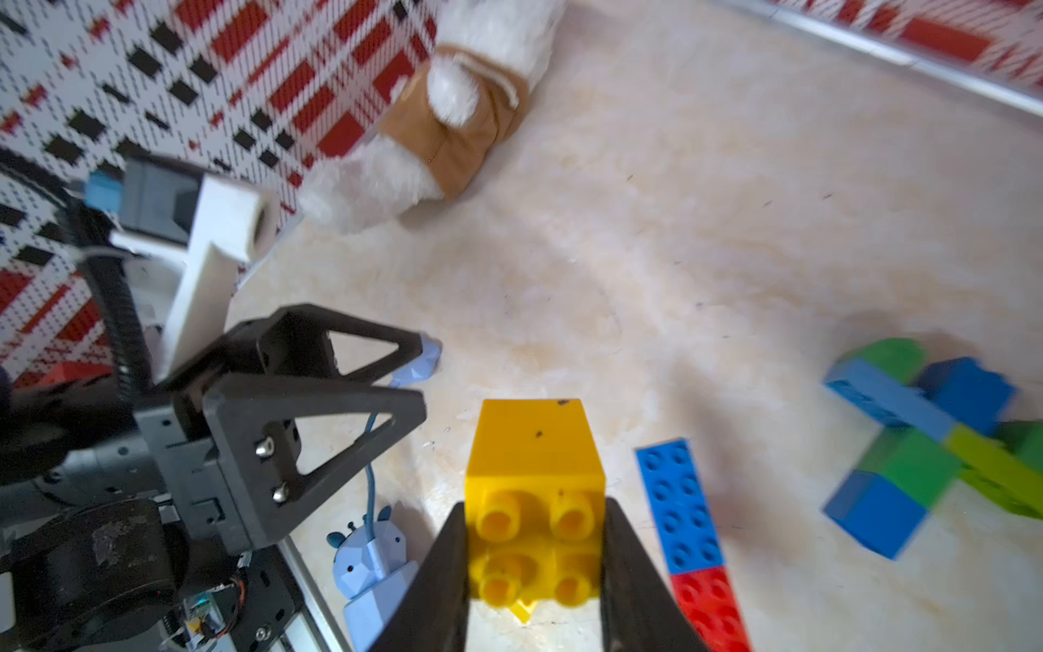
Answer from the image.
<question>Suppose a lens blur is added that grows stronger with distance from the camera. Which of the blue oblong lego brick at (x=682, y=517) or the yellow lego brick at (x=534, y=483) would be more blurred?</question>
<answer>the blue oblong lego brick</answer>
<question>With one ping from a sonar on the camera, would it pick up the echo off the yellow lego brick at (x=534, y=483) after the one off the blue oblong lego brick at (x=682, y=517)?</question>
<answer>no</answer>
